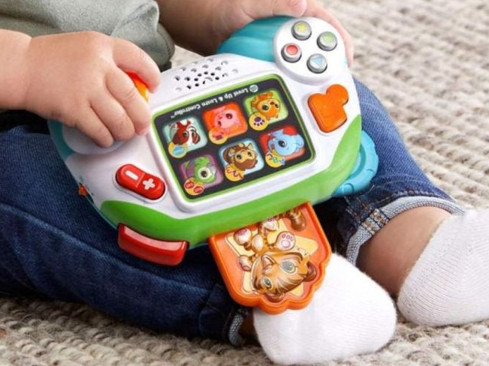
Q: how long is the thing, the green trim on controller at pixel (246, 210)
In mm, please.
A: approximately 144 mm
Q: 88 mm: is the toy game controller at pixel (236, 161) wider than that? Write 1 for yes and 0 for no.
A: 1
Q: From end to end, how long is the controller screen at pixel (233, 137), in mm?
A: approximately 82 mm
